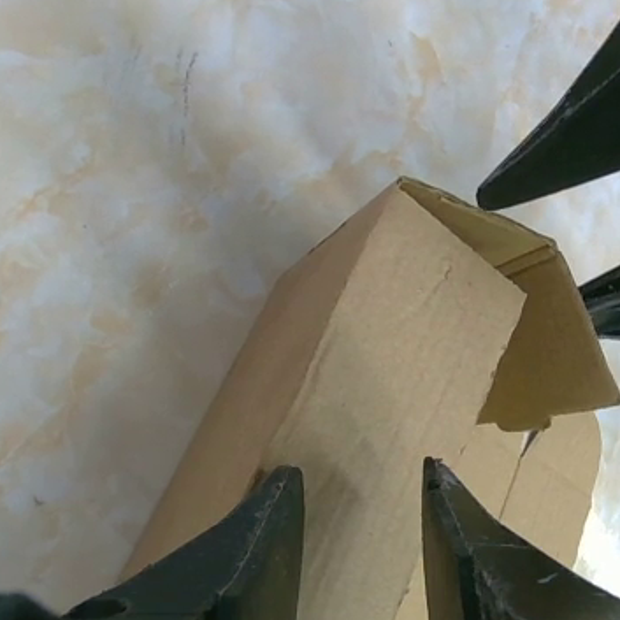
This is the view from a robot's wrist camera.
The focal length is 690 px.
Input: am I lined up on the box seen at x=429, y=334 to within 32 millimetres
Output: Yes.
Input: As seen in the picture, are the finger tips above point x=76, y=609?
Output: Yes.
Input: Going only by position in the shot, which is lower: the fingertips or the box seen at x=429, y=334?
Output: The fingertips.
